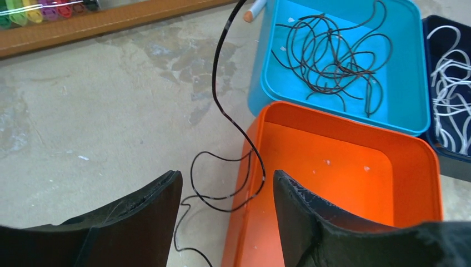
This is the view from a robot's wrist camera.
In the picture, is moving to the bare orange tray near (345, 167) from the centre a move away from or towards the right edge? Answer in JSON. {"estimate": "towards"}
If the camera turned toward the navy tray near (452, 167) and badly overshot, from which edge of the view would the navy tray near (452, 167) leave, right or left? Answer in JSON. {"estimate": "left"}
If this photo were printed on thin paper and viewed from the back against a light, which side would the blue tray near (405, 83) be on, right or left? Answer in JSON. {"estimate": "left"}
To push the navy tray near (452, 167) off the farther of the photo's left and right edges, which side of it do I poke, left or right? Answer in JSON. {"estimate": "right"}
